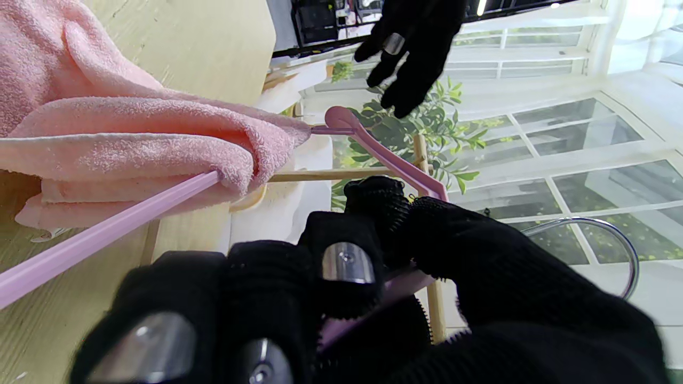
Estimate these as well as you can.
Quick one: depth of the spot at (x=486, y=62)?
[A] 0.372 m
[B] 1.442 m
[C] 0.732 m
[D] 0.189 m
[C]
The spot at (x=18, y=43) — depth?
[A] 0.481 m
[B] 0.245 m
[B]
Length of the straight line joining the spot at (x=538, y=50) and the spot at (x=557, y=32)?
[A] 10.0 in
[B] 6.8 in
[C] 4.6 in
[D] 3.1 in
[D]
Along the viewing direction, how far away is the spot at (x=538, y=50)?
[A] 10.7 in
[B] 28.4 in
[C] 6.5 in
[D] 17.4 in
[B]
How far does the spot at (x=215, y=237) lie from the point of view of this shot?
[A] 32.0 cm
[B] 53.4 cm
[B]
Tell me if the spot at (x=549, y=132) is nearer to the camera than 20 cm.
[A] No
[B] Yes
[A]
